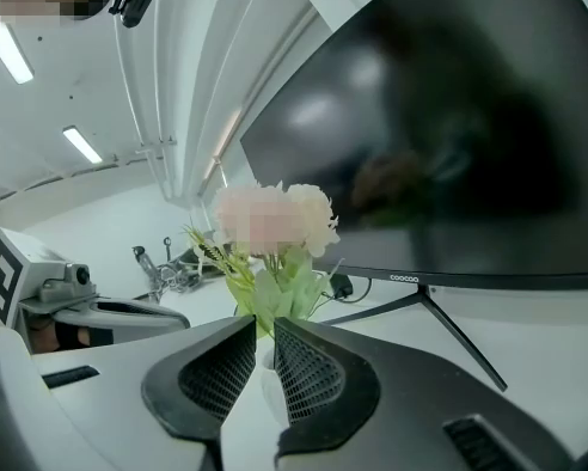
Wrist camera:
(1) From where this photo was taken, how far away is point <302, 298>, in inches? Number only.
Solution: 5.6
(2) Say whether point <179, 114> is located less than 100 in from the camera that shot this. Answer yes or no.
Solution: yes
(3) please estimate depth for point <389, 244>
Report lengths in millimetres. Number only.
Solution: 252
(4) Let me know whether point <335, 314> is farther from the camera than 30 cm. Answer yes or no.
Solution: yes
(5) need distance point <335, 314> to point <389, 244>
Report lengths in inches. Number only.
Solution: 8.3
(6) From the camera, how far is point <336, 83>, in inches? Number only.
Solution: 7.8
